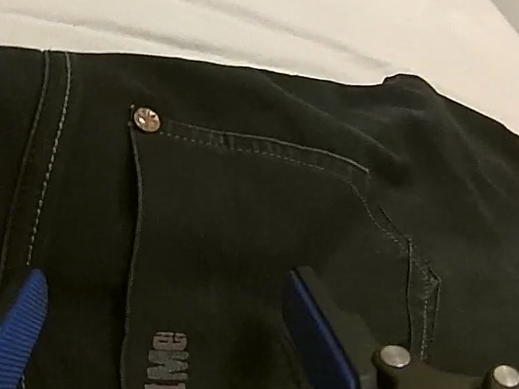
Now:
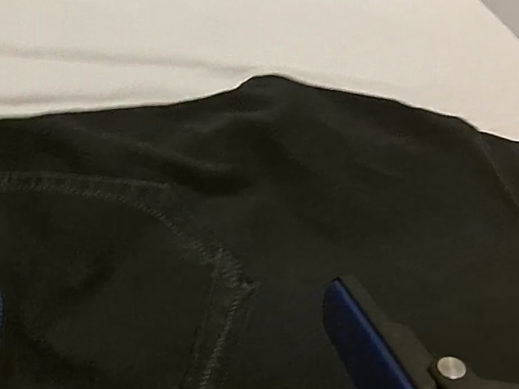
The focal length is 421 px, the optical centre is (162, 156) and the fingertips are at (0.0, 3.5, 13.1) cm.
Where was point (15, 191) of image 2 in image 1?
[236, 155]
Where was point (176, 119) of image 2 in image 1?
[349, 103]
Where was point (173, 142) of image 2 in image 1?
[363, 126]
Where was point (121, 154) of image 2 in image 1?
[334, 131]
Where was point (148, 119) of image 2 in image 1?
[330, 96]
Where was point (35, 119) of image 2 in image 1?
[237, 73]
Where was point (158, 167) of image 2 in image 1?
[363, 149]
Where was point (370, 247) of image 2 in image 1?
[495, 252]
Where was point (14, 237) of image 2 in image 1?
[243, 212]
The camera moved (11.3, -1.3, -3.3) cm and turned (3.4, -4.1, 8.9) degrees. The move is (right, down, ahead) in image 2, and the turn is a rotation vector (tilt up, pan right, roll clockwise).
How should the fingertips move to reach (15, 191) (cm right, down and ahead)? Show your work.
Match in image 1: (236, 155)
Lens distortion: small
Corrected for the turn = (236, 155) rotated by (-3.4, 4.1, -8.9) degrees = (268, 166)
Parallax in x = 268 − 15 = 253 px
Pixels from centre = 268 − 162 = 106 px
Depth = (focal length × move right − pixels from centre × move ahead) ÷ parallax = (421 × 11.3 − 106 × (-3.3)) ÷ 253 = (4757.3 − (-349.8)) ÷ 253 = 5107.1 ÷ 253 = 20.2 cm
Right of the camera ≈ -7.4 cm
Down from the camera ≈ 1.8 cm
Offset = (right, down, depth) − fingertips = (-7.4, 1.8, 20.2) − (0.0, 3.5, 13.1) = (-7.4, -1.7, 7.1) cm
Between the fingers? no
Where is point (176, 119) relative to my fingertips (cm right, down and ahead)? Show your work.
Match in image 1: (349, 103)
Lens distortion: too large to triangulate
Estimated depth ≈ 23.8 cm
Right of the camera = (x − centre x) × depth ÷ focal length = (176 − 162) × 23.8 ÷ 421 = 0.8 cm
Down from the camera = (y − centre y) × depth ÷ focal length = (119 − 156) × 23.8 ÷ 421 = -2.1 cm
Offset = (right, down, depth) − fingertips = (0.8, -2.1, 23.8) − (0.0, 3.5, 13.1) = (0.8, -5.6, 10.7) cm
Between the fingers? no
